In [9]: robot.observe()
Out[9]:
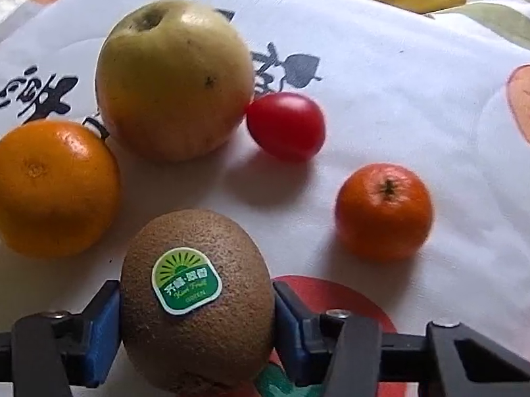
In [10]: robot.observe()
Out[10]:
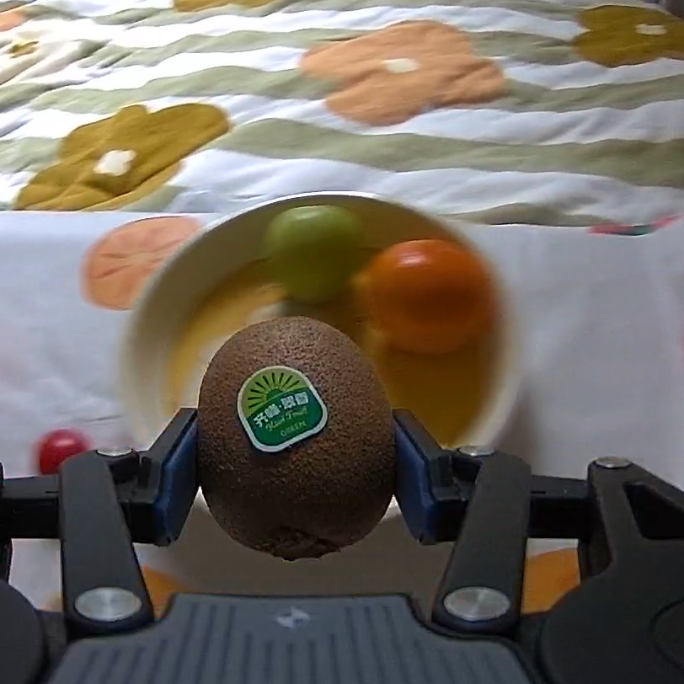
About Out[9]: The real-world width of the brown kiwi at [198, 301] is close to 4.0 centimeters.
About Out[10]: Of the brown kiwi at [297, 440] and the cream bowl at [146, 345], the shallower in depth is the brown kiwi.
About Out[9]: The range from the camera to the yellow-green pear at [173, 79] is 19.2 centimeters.
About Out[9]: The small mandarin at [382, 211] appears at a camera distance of 16.9 centimeters.
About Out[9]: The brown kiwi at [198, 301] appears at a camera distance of 12.0 centimeters.
